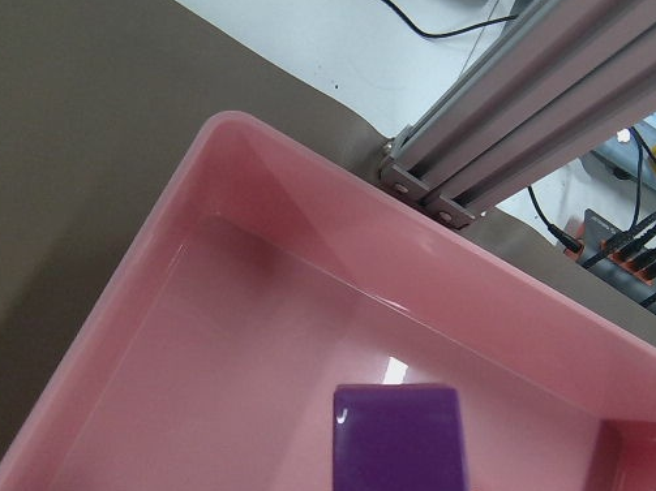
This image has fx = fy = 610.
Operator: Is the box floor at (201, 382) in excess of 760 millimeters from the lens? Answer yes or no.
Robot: No
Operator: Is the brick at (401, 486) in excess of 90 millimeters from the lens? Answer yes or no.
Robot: Yes
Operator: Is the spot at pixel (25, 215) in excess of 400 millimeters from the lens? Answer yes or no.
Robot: No
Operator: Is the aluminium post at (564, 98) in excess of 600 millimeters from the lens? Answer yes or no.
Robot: No
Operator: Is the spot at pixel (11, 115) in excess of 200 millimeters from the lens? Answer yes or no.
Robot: Yes
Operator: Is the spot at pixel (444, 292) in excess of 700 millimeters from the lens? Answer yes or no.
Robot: No
